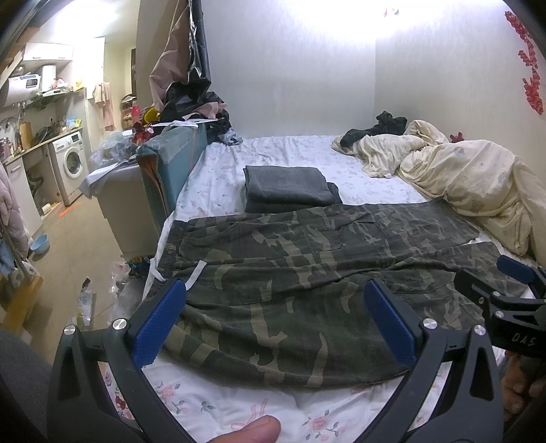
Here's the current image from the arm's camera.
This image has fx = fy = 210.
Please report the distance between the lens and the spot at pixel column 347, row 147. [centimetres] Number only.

121.7

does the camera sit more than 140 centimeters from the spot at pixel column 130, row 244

no

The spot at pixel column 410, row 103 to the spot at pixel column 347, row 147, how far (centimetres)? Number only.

69.4

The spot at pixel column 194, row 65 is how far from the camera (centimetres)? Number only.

91.6

